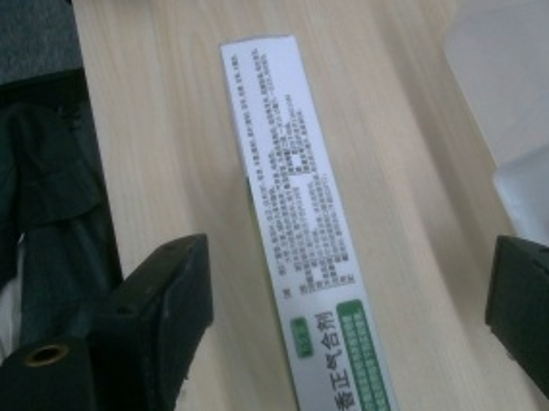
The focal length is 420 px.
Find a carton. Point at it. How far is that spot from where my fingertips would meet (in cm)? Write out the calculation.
Where the fingertips would meet: at (343, 255), depth ≈ 11.2 cm
Carton: at (314, 240), depth ≈ 12.8 cm
Ahead = object depth − fingertip depth = 12.8 − 11.2 = 1.6 cm
Right of the fingertips ≈ -0.8 cm
Down from the fingertips ≈ -0.4 cm
Straight-line distance = √(ahead² + right² + down²) = √(1.6² + (-0.8)² + (-0.4)²) = 1.8 cm
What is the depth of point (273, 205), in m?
0.13
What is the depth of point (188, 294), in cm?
8.5
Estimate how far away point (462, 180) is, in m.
0.24
